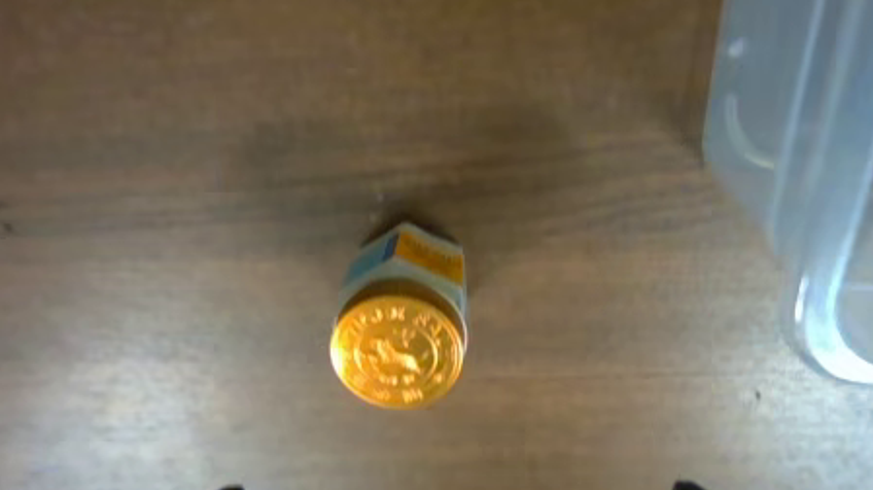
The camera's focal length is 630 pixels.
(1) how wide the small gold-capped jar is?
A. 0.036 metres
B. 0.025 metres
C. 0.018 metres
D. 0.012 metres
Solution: A
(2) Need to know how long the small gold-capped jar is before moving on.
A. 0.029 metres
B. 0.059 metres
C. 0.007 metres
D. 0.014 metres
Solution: B
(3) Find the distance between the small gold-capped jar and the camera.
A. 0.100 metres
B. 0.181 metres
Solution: B
